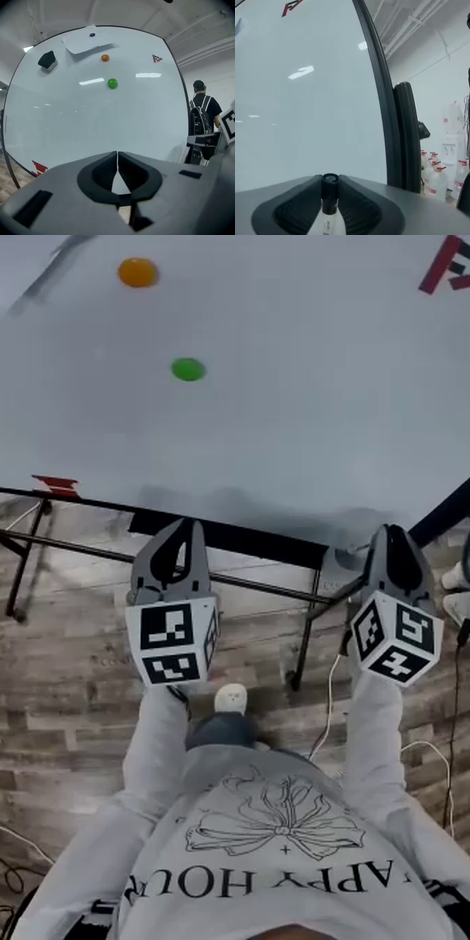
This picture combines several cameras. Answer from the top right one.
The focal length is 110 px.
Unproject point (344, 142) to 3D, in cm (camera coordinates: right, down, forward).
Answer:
(-1.0, 3.1, 14.2)

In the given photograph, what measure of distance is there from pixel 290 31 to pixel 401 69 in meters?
3.46

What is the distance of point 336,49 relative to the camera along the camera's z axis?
15.8 centimetres

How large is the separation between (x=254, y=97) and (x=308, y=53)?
12.6 cm

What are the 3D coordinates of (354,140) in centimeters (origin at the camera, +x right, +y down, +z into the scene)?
(0.3, 2.9, 14.2)

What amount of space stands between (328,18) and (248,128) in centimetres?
25.2

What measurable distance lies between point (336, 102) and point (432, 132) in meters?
2.68

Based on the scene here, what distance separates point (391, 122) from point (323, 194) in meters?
0.11

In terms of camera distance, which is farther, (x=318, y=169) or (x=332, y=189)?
(x=318, y=169)

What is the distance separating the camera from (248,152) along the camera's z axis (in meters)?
0.15

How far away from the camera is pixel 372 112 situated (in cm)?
14.5

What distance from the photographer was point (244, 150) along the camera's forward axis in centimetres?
14.9

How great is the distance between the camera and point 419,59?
2403 mm

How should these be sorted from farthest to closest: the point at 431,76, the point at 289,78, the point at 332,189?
the point at 431,76 > the point at 289,78 > the point at 332,189

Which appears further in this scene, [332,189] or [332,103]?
[332,103]

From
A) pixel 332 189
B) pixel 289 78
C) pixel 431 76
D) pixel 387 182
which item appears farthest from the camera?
pixel 431 76

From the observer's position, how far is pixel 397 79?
10.688 feet

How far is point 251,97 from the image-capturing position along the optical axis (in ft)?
0.53

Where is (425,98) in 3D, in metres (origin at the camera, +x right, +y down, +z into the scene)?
(1.621, -0.410, 2.383)

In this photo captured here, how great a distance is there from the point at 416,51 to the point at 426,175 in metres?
2.61

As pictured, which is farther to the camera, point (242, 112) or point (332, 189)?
point (242, 112)

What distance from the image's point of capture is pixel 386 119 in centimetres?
14.2

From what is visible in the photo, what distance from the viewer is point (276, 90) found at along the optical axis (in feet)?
0.52
